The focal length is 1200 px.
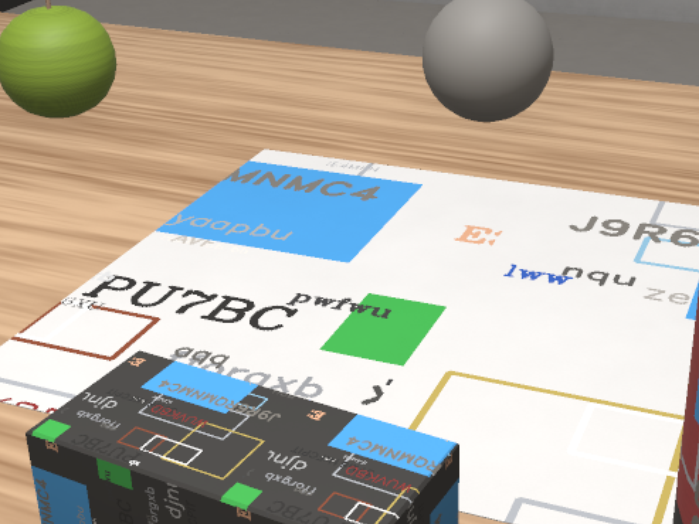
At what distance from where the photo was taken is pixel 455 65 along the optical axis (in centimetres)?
58.4

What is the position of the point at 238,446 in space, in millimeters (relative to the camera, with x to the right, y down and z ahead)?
(-26, 44, 286)

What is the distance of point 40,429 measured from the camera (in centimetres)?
29.5

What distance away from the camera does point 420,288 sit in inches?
17.90

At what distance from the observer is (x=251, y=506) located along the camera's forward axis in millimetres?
265

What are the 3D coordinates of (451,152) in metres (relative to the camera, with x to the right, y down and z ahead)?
(0.050, -0.054, 0.583)

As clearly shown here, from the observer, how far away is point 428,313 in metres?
0.437

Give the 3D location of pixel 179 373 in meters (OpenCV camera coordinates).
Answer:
(-0.045, 0.029, 0.317)

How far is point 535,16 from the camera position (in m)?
0.591

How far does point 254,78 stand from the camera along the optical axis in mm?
699

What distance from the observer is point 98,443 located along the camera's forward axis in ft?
0.946

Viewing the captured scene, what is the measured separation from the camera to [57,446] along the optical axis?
291mm
